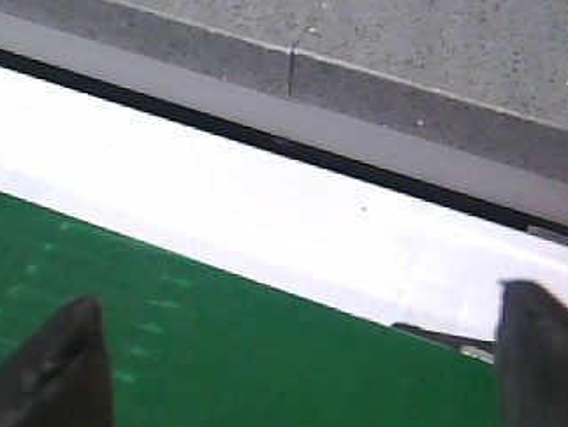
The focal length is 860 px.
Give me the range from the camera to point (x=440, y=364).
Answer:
41.4 cm
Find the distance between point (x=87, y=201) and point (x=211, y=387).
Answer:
21.7 cm
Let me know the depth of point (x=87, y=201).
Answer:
57.4 cm
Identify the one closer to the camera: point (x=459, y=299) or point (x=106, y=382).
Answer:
point (x=106, y=382)
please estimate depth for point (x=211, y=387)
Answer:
40.0 cm
